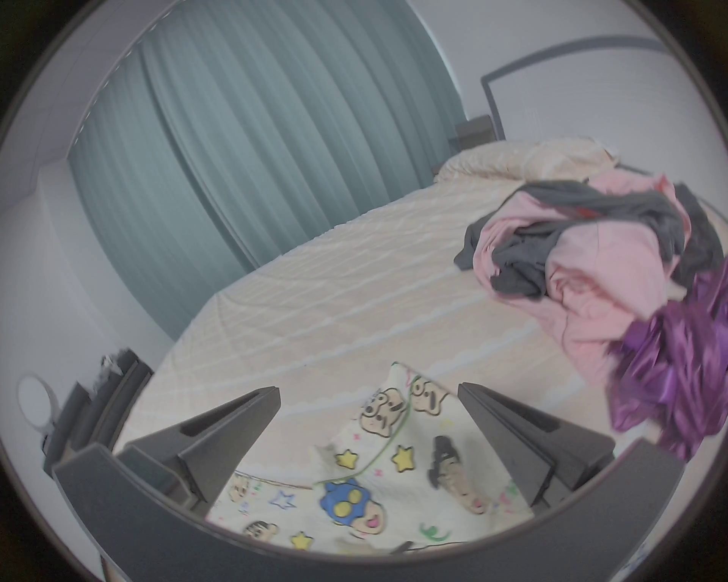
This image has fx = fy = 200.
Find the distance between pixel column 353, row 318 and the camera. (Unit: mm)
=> Looks like 317 millimeters.
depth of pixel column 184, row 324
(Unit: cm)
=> 144.3 centimeters.
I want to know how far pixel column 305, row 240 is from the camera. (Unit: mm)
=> Somewhere near 1233 millimeters.
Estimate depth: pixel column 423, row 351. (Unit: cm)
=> I'd estimate 21.5 centimeters.
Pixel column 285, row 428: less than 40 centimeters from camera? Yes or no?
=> Yes.
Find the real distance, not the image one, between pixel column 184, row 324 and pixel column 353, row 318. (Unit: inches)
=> approx 80.0 inches
